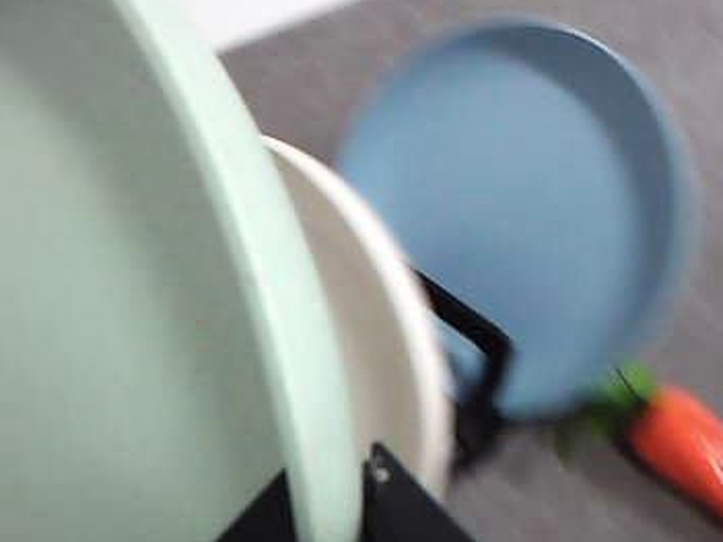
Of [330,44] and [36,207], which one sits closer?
[36,207]

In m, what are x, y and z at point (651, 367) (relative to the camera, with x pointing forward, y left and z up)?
(0.544, -0.168, -0.056)

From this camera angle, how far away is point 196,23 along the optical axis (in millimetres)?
756

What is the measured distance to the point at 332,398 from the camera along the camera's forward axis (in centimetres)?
10.4

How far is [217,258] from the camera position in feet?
0.509

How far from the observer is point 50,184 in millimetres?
182

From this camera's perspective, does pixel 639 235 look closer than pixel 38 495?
No

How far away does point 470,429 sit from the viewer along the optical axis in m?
0.475

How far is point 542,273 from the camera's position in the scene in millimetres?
481

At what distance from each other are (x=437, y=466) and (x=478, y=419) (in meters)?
0.144

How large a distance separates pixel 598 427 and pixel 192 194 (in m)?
0.393

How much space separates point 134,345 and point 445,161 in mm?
353

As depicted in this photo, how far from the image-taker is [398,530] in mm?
102

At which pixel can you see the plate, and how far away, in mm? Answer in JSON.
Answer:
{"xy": [19, 268], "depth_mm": 192}

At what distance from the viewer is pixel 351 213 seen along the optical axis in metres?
0.322

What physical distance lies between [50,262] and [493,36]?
0.339 meters

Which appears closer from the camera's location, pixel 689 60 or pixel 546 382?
pixel 546 382

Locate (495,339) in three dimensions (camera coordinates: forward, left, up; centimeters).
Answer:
(45.3, -6.5, -3.3)
